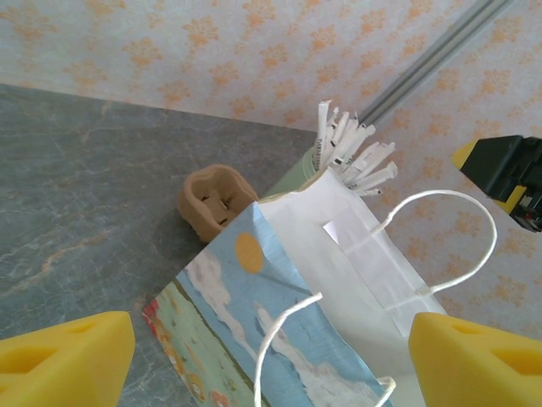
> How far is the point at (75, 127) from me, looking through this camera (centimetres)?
48.9 centimetres, roughly.
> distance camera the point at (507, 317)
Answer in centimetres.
That's 62.6 centimetres.
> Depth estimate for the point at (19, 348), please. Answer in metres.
Depth: 0.071 metres.
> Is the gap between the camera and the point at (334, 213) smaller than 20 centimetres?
No.
